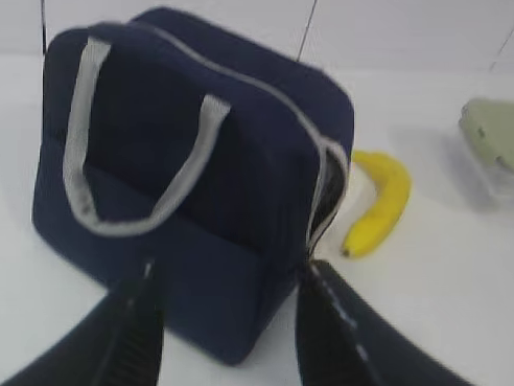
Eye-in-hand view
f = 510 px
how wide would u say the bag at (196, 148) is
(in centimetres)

Close to 22.1 cm.

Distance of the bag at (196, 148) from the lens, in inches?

The bag at (196, 148) sits about 12.4 in away.

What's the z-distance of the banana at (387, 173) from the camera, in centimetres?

Depth: 59.0 cm.

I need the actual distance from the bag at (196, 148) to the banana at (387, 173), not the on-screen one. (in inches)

Estimated: 13.6 in.

